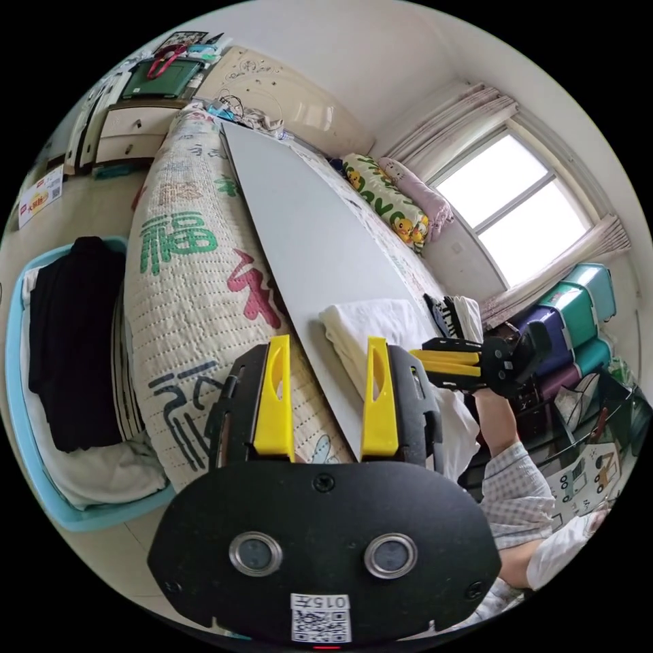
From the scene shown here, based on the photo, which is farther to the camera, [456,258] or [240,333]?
[456,258]

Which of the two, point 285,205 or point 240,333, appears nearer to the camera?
point 240,333

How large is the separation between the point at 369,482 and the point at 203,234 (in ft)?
1.169

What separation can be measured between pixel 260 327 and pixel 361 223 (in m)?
0.908

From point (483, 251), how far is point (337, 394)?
274.9 cm

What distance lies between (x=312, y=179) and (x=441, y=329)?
102.6 centimetres

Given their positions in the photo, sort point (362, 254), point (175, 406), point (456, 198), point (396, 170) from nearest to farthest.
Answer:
point (175, 406) → point (362, 254) → point (396, 170) → point (456, 198)

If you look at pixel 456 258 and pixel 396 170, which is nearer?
pixel 396 170

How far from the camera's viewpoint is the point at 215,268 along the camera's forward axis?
234 millimetres

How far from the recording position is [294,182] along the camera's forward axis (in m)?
0.590

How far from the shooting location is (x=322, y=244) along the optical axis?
43.8 cm

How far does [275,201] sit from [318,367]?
1.427 feet

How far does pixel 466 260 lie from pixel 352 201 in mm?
1821

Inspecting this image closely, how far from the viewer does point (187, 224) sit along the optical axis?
0.773ft

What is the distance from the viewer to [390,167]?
1.715m

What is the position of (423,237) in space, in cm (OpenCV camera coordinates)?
(111.8, -111.7, 191.5)

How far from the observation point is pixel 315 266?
36.7cm

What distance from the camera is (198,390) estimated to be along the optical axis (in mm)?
160

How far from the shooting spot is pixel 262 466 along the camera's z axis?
4.9 centimetres

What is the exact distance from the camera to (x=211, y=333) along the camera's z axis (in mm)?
191

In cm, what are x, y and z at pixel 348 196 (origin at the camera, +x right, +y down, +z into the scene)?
(15.2, -100.4, 118.9)

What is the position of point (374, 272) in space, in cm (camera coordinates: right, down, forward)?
(14.4, -18.8, 56.3)

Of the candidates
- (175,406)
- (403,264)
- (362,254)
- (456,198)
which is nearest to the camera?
(175,406)
